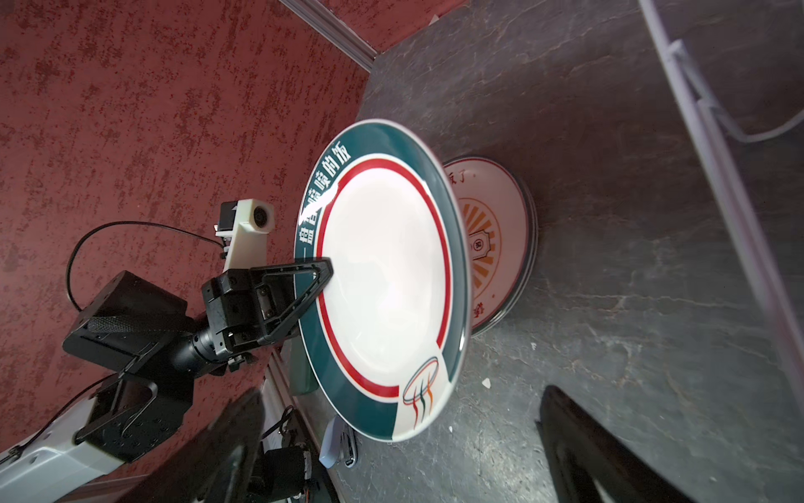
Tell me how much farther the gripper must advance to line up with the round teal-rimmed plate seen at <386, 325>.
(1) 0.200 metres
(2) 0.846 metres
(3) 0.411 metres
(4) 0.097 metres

4

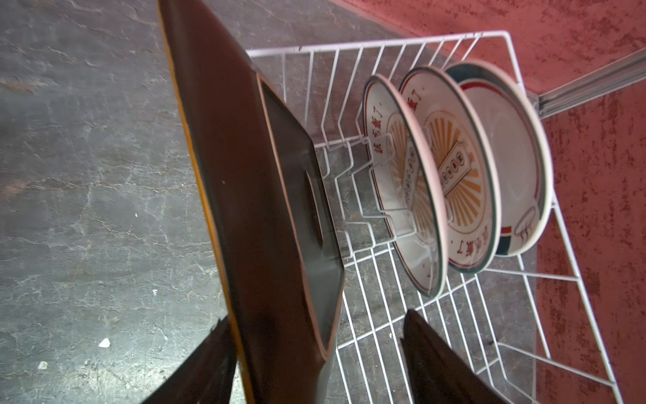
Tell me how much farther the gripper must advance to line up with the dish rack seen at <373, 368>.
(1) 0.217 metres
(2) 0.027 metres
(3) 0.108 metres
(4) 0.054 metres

3

